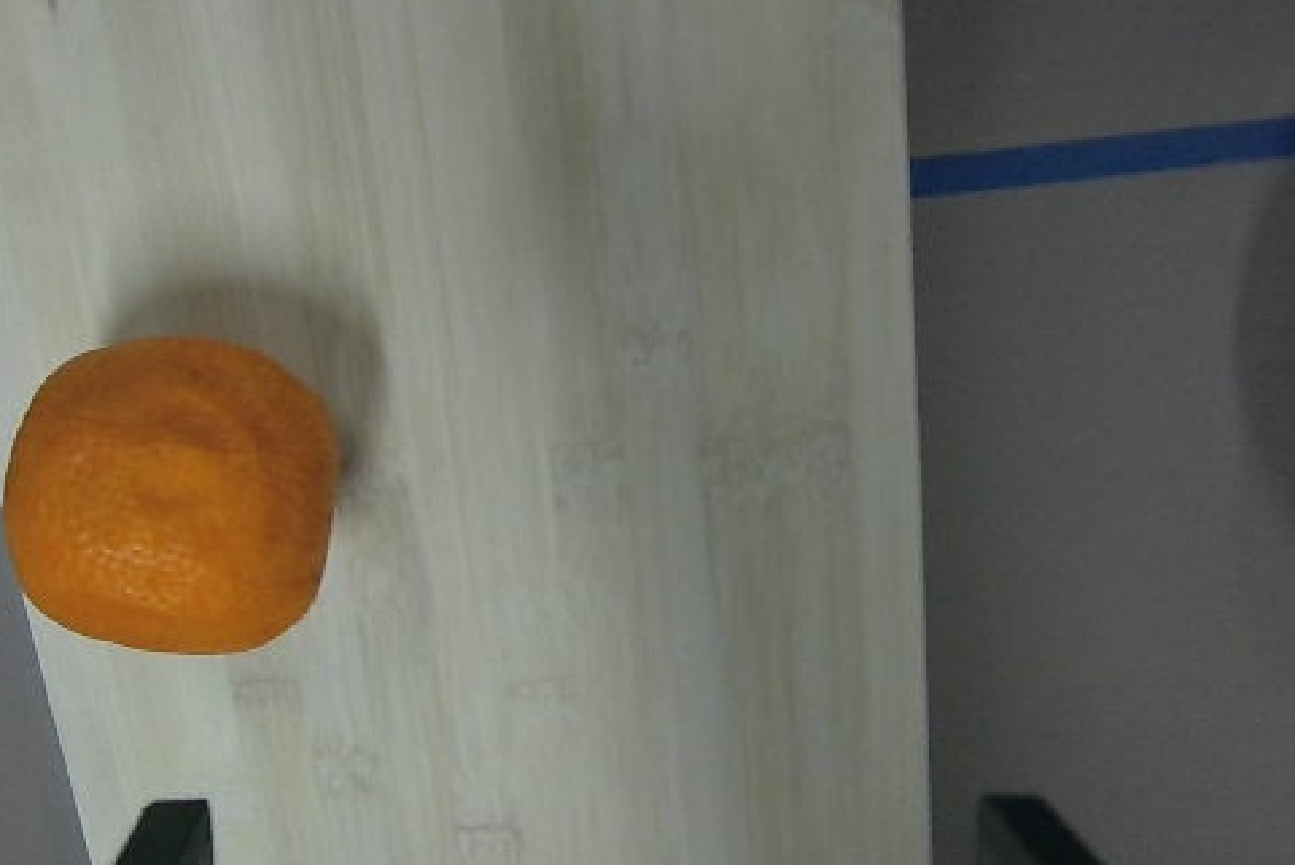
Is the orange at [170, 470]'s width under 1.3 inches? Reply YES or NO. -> NO
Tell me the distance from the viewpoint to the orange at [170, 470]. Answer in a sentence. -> From the lens, the orange at [170, 470] is about 0.258 meters away.
